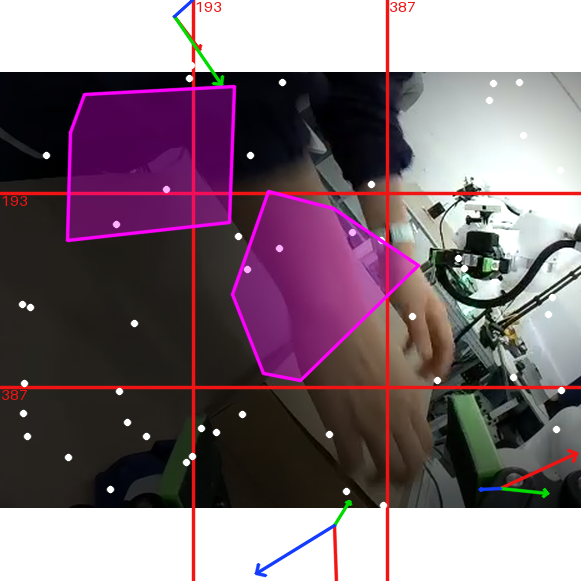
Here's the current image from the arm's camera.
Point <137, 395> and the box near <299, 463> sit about 6.2 inches from each other.
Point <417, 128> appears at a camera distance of 143.5 inches.
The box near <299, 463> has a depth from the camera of 15.5 inches.
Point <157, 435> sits 14.4 inches from the camera.
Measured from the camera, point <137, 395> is 14.8 inches away.
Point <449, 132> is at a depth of 139.9 inches.
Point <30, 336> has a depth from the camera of 12.7 inches.
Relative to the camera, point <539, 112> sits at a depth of 126.0 inches.
